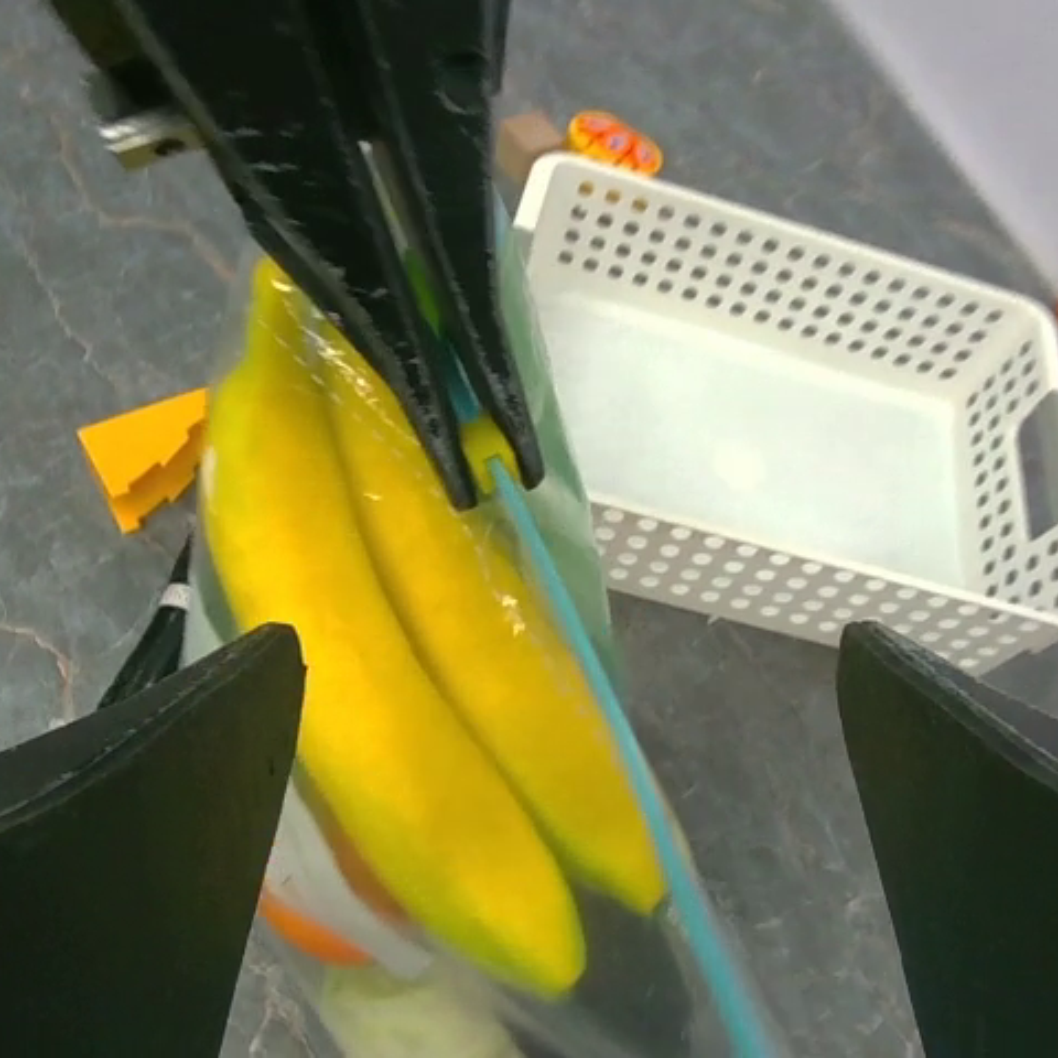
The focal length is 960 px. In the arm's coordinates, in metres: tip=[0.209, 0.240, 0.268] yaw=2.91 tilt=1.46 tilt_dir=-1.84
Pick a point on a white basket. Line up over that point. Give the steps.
White basket: at (801, 380)
Spot straight below the gripper: (495, 774)
Gap right in the image ≈ 0.201 m
Gap up in the image ≈ 0.310 m
Image right, in the arm's axes = (cos(yaw), sin(yaw)) = (cos(2.91), sin(2.91)) = (-0.973, 0.230)
Image up, in the arm's axes = (-sin(yaw), cos(yaw)) = (-0.230, -0.973)
Move = gap right × image right + gap up × image up = 0.201 × (-0.973, 0.230) + 0.310 × (-0.230, -0.973) = (-0.267, -0.255) m
Target = tip + move = (0.209, 0.240) + (-0.267, -0.255) = (-0.058, -0.015) m
Length of the move = √((-0.267)² + (-0.255)²) = 0.369 m
Lined up to begin with (within 0.02 m)? 0.369 ≥ 0.02, so no
